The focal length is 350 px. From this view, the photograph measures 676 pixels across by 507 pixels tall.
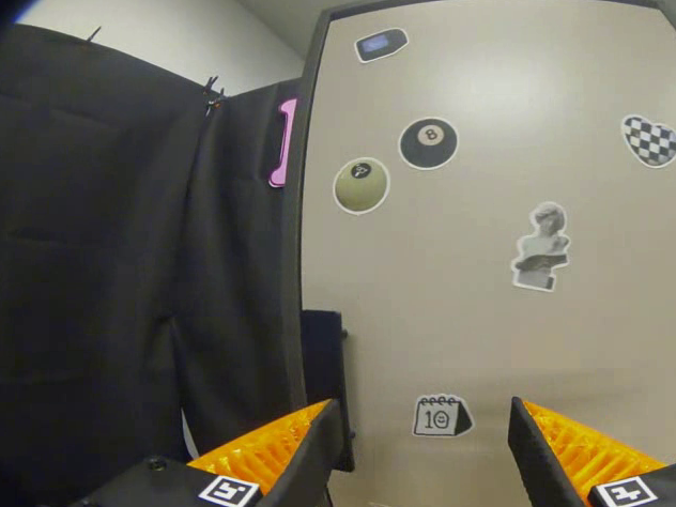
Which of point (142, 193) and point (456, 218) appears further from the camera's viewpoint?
point (142, 193)

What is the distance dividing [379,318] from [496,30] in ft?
0.951

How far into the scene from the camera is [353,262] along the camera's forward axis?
251 millimetres

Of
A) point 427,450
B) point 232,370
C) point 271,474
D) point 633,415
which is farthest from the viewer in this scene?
point 232,370

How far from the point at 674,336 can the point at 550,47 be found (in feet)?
0.896

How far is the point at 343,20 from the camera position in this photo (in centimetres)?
28.3

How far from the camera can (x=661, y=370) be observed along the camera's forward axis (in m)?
0.141

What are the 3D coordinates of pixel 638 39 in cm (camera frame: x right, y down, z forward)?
(23.3, -22.2, 14.9)

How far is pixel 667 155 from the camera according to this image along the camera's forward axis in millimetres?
146

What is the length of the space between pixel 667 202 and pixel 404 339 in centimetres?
22.0

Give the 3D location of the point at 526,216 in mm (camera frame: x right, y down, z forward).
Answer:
(121, -29, 196)

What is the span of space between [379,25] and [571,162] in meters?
0.236

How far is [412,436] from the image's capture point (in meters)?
0.224

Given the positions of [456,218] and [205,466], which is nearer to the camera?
[205,466]

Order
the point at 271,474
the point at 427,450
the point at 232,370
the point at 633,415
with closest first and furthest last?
the point at 271,474
the point at 633,415
the point at 427,450
the point at 232,370

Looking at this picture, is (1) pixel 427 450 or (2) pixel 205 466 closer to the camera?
(2) pixel 205 466

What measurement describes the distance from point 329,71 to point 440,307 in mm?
255

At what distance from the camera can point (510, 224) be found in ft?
0.660

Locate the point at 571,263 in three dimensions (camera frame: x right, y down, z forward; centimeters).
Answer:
(14.7, 0.7, 18.0)

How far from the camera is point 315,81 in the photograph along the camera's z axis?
0.940 ft

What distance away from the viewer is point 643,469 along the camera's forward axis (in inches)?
2.03

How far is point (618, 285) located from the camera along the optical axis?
0.537ft

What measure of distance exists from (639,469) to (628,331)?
0.146 m
